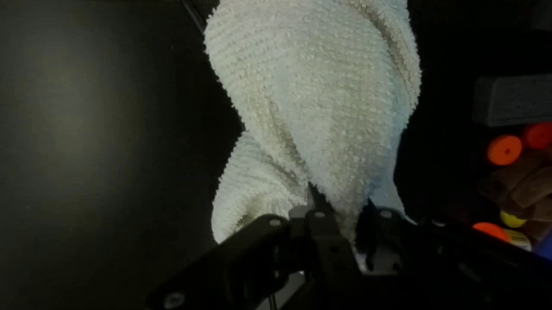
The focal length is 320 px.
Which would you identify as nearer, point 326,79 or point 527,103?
point 326,79

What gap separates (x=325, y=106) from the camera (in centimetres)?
13.9

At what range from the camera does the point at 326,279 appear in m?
0.083

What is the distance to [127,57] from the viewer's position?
0.919 feet

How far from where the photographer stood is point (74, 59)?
10.83 inches

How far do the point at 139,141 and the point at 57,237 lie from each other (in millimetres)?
144

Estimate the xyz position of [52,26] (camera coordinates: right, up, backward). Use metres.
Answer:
(-0.187, 0.108, -0.264)

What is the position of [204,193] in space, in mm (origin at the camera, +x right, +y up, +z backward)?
(-78, -39, -338)

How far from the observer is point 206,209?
34.6 cm

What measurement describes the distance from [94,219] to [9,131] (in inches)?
4.41

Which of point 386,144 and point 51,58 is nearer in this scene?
point 386,144

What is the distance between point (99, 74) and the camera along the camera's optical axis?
0.282m

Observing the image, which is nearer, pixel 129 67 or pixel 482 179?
pixel 129 67

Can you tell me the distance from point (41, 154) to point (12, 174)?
3.6 centimetres

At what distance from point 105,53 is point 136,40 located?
2.9 centimetres

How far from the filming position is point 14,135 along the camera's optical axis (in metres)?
0.292

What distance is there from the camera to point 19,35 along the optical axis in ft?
0.863

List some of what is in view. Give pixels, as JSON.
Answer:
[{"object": "pale towel", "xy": [318, 86]}]
